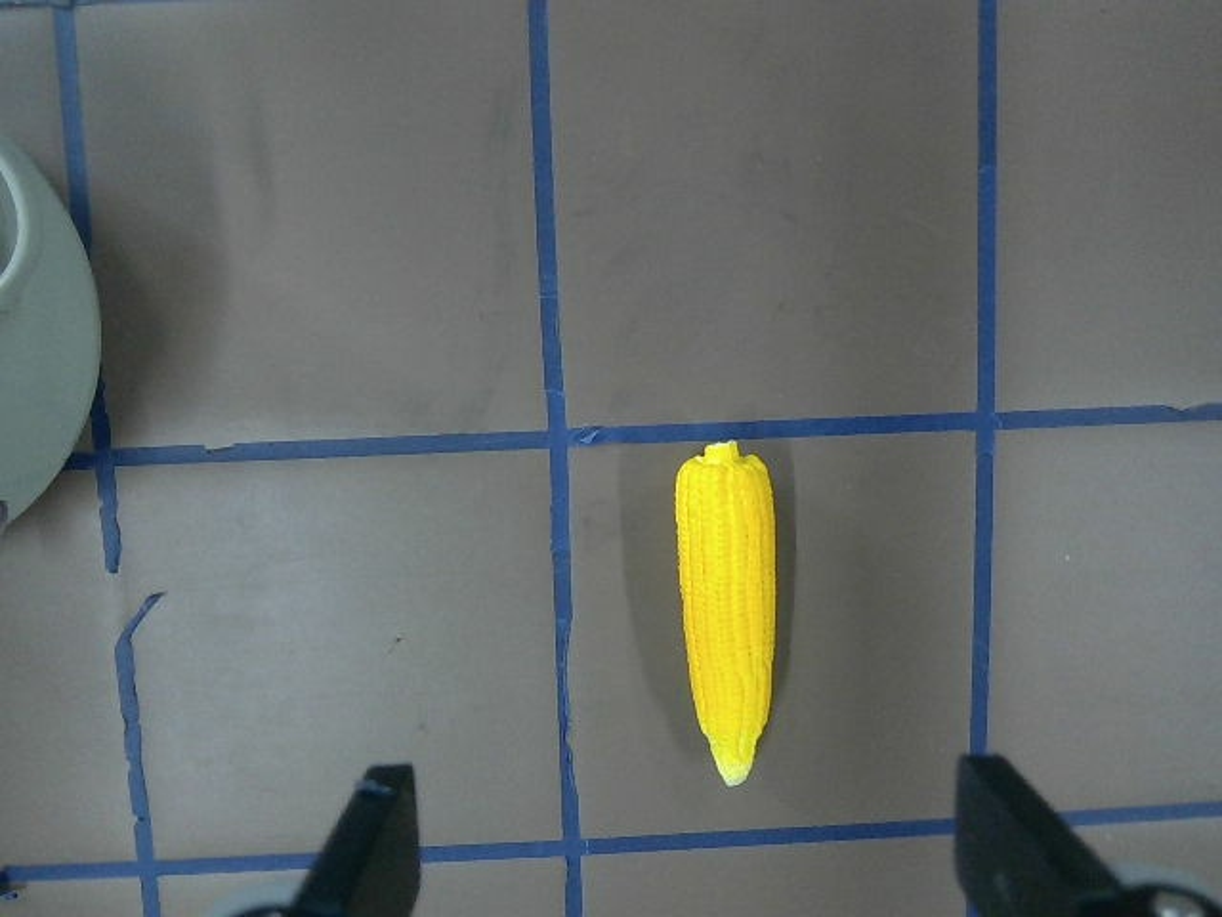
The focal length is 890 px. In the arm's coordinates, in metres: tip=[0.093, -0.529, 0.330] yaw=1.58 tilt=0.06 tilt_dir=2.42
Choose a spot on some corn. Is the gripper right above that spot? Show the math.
Corn: at (722, 488)
Where the gripper would land: (618, 531)
Error right in the picture ≈ 0.051 m
Error up in the picture ≈ 0.027 m
Picture right, in the arm's axes = (cos(yaw), sin(yaw)) = (cos(1.58), sin(1.58)) = (-0.009, 1.000)
Picture up, in the arm's axes = (-sin(yaw), cos(yaw)) = (-1.000, -0.009)
Move = error right × picture right + error up × picture up = 0.051 × (-0.009, 1.000) + 0.027 × (-1.000, -0.009) = (-0.027, 0.051) m
New position = tip + move = (0.093, -0.529) + (-0.027, 0.051) = (0.066, -0.478) m
Length of the move = √((-0.027)² + 0.051²) = 0.058 m
Lined up (within 0.02 m)? 0.058 ≥ 0.02, so no
